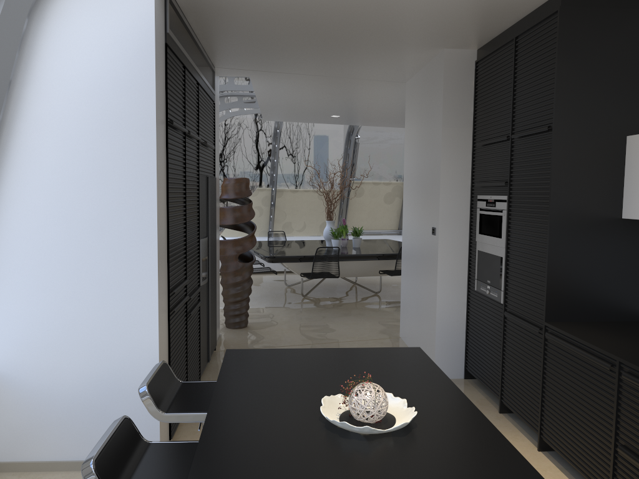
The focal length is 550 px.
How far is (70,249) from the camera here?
317cm

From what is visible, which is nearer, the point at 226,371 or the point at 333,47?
the point at 226,371

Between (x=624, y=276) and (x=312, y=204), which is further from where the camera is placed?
(x=312, y=204)

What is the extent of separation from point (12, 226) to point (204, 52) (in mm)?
2431

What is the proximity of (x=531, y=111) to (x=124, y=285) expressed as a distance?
2.85 m

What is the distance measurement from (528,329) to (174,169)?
2605 millimetres

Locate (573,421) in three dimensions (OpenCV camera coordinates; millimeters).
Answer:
(1462, 1052, 3190)

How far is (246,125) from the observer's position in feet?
35.0

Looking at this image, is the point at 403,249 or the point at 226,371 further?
the point at 403,249

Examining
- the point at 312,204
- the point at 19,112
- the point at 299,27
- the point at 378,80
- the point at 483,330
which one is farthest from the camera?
the point at 312,204

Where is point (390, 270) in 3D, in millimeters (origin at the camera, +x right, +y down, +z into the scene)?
(1109, 484, 8666)

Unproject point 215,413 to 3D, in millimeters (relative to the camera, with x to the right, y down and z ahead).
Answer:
(-376, 630, 2005)

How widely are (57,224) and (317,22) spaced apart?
90.4 inches

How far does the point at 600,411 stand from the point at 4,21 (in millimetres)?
3797

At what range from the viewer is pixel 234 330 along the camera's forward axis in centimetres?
665

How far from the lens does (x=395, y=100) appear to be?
7.41m

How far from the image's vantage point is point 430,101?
5179 mm

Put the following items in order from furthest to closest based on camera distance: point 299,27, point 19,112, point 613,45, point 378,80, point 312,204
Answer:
point 312,204
point 378,80
point 299,27
point 613,45
point 19,112

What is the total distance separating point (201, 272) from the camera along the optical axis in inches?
187

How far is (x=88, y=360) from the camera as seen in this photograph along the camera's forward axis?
3234 mm

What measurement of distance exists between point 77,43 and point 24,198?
0.92m

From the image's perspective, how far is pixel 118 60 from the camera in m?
3.10

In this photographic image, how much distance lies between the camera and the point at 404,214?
246 inches
